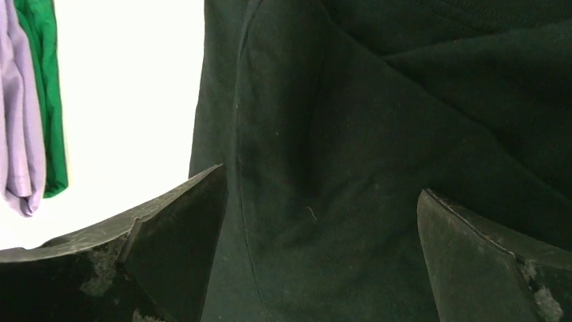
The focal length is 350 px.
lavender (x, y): column 11, row 80
